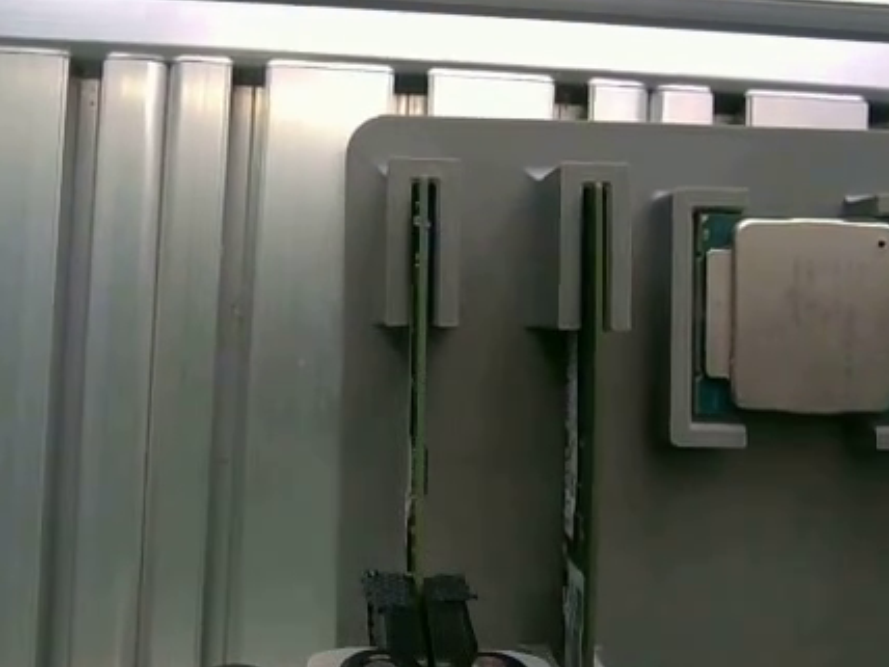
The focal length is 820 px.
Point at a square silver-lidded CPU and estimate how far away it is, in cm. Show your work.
Pixel: (815, 279)
Endpoints: (816, 221), (816, 412)
Apparent size = 412 - 221 = 191 px
Physical size ~ 4.3 cm
Distance from the camera = focal length * physical size / apparent size = 820 * 4.3 / 191 = 18.5 cm
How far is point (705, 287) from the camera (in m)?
0.183
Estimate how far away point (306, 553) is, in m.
0.195
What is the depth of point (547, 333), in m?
0.193
